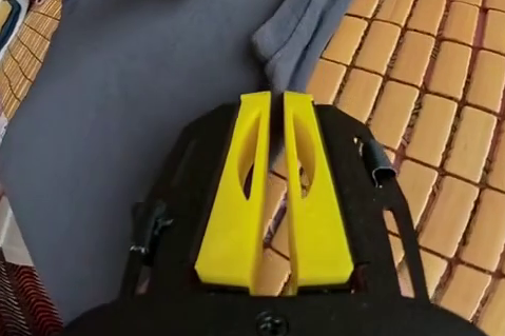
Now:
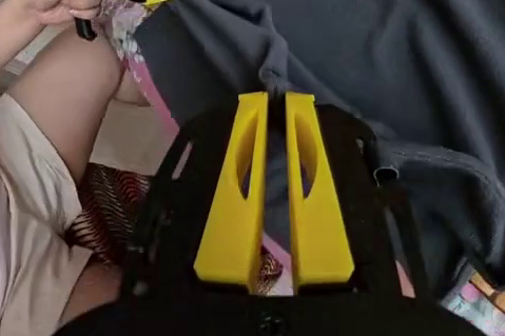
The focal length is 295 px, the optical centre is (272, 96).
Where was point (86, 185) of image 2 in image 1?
out of view
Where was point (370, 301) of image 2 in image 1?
on the gripper
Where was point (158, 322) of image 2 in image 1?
on the gripper
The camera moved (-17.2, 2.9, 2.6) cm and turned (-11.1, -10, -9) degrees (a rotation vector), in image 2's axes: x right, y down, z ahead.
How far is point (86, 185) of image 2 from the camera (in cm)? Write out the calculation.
In image 1: out of view, so can't triangulate
Depth ≈ 43.6 cm
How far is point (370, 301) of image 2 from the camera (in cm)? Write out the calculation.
In image 1: it moves with the camera, so can't triangulate
Depth ≈ 4.7 cm
